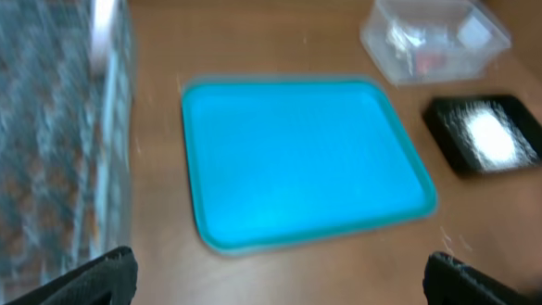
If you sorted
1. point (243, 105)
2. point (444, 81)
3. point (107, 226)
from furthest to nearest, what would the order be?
point (444, 81) > point (243, 105) > point (107, 226)

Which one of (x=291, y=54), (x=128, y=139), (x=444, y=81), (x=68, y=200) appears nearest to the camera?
(x=68, y=200)

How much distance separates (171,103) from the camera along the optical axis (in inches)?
20.73

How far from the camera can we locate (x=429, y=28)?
2.652 ft

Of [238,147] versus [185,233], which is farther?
[238,147]

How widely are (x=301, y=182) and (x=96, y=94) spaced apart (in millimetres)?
354

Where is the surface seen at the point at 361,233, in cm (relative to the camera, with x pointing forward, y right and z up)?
(46.4, 14.2, -12.6)

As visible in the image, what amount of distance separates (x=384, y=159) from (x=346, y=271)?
22.5 centimetres

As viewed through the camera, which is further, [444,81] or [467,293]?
[444,81]

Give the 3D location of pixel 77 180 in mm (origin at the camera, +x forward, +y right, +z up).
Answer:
(409, -258, -37)

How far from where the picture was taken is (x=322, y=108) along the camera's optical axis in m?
0.593

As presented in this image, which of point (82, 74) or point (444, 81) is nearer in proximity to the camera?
point (82, 74)

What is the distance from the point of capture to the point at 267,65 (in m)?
0.629

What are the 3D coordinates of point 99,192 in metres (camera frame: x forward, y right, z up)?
(0.317, -0.178, -0.041)

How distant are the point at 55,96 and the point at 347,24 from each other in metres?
0.663

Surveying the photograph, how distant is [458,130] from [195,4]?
64.5 cm

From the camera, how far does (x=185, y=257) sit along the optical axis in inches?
15.57

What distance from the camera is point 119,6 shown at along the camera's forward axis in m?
0.457

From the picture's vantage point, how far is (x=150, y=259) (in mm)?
386

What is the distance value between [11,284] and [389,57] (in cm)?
73.2

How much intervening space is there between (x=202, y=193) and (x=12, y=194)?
231 mm

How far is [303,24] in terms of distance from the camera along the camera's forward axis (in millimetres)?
738

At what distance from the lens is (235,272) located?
1.304 ft
